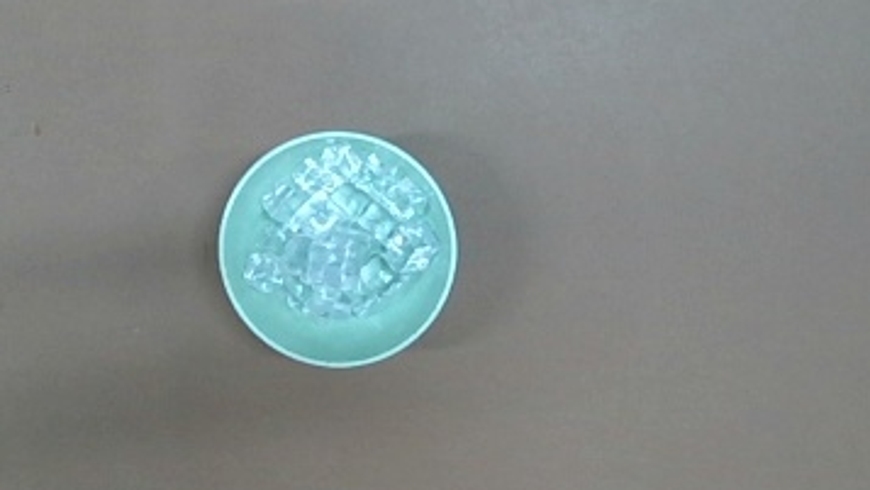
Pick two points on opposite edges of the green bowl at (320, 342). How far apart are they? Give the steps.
Actual span ≈ 13.5 cm
Edge pixels: (220, 249), (456, 249)
Apparent span = 456 − 220 = 236 px
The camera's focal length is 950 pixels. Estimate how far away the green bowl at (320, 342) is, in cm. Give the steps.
Depth = focal length × actual span ÷ apparent span = 950 × 13.5 ÷ 236 = 54.3 cm
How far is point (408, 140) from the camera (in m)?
0.574
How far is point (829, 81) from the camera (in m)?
0.567
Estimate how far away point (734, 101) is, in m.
0.569
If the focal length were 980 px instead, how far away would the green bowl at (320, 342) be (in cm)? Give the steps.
Depth = focal length × actual span ÷ apparent span = 980 × 13.5 ÷ 236 = 56.1 cm
